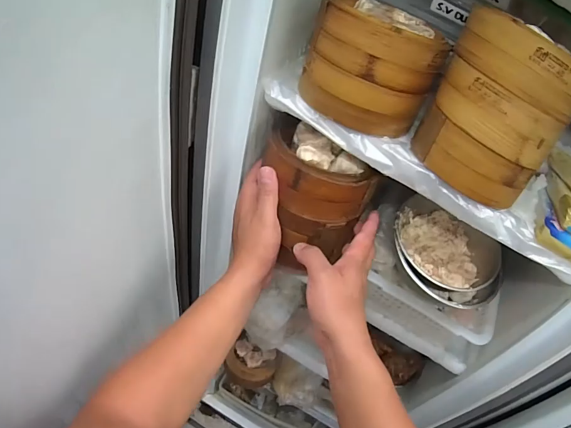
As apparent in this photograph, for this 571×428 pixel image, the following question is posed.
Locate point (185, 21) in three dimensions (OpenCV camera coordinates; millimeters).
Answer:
(-92, -185, 326)

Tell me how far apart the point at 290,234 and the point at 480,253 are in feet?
0.88

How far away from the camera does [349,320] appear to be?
0.37 metres

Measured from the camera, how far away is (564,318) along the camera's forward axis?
0.36 meters

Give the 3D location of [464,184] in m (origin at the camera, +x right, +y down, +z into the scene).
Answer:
(0.183, -0.035, 0.368)

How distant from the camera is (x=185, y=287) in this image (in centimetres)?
65.1

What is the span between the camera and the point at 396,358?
27.74 inches

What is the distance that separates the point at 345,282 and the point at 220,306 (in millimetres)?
141

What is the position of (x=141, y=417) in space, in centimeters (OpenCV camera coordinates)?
(-14.5, 19.9, 32.7)

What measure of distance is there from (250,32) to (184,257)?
36.5cm

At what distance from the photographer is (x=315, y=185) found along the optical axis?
422mm

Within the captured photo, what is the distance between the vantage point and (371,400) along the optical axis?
348mm

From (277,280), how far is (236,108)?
0.34 metres

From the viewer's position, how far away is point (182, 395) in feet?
1.20

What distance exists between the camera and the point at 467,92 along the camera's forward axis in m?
0.33

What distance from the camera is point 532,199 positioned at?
39.6cm
